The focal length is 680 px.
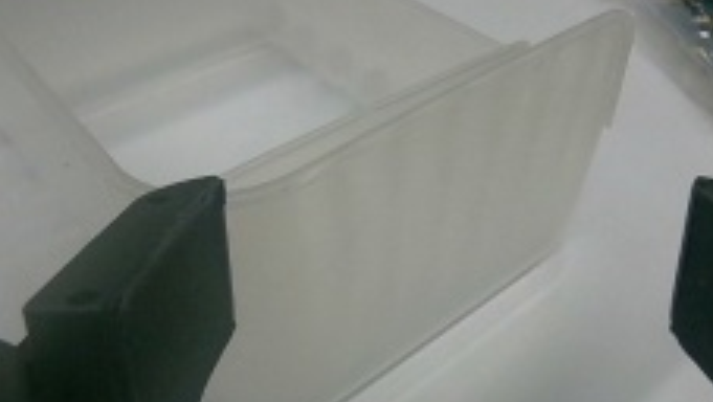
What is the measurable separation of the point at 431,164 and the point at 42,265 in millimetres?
155

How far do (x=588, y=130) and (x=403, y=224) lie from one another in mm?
67

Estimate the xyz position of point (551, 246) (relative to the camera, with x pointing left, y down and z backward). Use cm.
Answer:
(-6.3, 1.5, -21.6)

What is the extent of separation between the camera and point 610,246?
0.228 m

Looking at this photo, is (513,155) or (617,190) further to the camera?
(617,190)

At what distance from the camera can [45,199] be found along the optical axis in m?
0.263

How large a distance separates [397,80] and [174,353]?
20.3 cm

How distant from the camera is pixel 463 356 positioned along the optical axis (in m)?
0.196

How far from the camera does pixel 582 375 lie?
189mm

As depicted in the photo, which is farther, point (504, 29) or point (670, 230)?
point (504, 29)

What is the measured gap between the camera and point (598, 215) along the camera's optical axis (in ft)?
0.788

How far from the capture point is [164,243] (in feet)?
0.279

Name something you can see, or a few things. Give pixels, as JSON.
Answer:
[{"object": "translucent plastic tub", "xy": [265, 133]}]

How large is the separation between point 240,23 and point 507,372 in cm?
21.1

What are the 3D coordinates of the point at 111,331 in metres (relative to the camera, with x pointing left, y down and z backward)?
(0.025, 0.013, -0.071)

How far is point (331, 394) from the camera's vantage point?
0.177 metres

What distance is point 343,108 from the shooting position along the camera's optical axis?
0.298m

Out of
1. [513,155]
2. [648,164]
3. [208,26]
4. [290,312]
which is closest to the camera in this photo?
[290,312]
